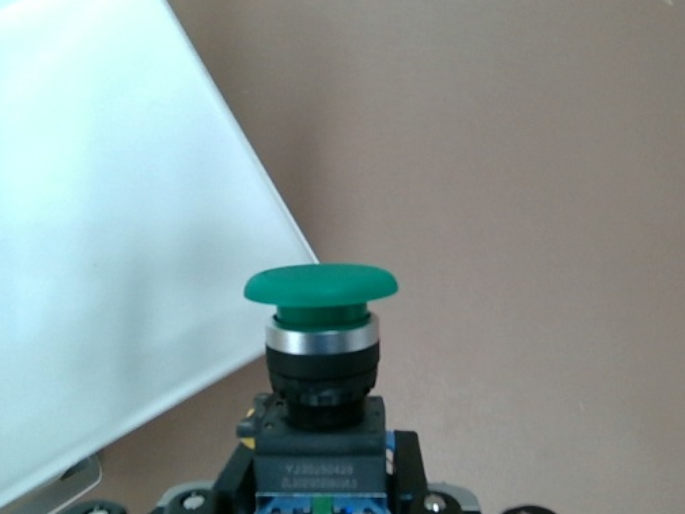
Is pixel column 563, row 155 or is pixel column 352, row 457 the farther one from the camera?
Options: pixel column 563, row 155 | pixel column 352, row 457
pixel column 563, row 155
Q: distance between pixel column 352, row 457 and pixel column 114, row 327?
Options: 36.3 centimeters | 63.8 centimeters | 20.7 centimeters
20.7 centimeters
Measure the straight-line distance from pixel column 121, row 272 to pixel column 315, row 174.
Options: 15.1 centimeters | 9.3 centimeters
15.1 centimeters
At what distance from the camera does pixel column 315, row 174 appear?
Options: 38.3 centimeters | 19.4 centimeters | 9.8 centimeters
38.3 centimeters
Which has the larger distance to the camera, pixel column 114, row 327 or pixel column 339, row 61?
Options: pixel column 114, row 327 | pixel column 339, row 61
pixel column 339, row 61
